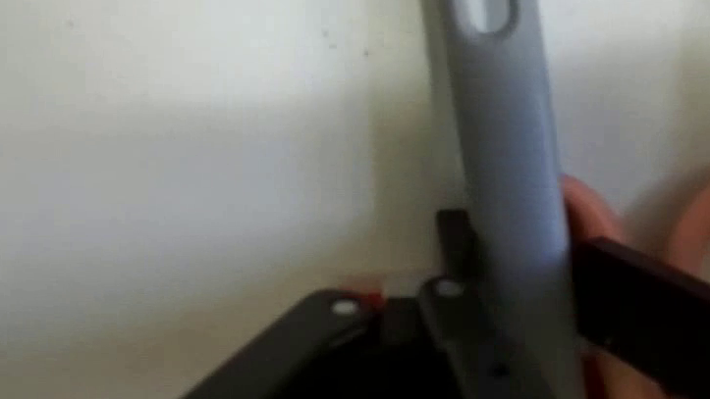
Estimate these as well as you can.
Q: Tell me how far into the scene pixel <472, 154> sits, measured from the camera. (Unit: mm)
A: 146 millimeters
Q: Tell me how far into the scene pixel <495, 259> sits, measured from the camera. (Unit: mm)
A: 147 millimeters
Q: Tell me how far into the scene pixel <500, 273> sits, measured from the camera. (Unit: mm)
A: 147 millimeters
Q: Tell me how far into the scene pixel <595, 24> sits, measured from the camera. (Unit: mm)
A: 151 millimeters
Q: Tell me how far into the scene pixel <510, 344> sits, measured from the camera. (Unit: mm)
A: 103 millimeters
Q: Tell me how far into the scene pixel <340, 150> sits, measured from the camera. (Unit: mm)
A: 168 millimeters
